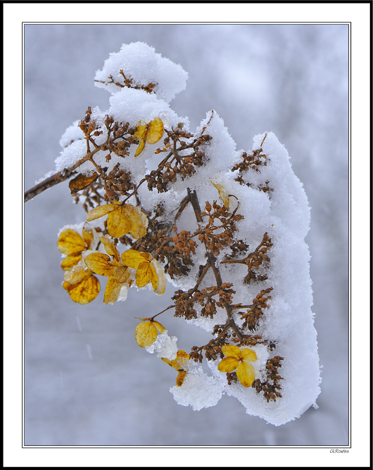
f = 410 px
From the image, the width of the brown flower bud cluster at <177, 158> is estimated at 19 mm.
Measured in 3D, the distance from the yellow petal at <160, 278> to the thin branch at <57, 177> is 73 mm.
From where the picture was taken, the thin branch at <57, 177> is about 204 mm away.
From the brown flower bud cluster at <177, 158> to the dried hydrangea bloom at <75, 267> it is 77 mm.
